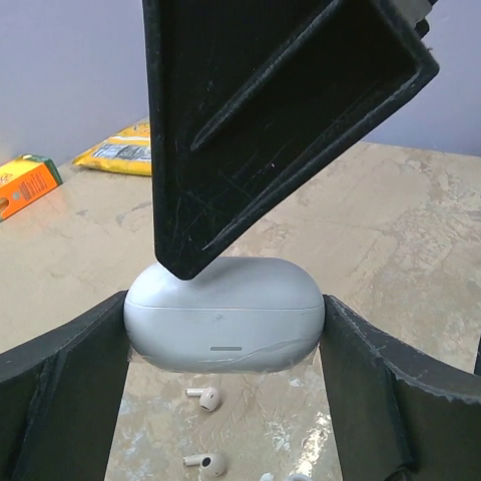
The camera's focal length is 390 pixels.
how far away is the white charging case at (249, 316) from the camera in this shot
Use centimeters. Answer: 12.2 cm
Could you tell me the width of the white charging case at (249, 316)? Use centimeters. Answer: 3.7 cm
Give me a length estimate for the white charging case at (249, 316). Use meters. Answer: 0.064 m
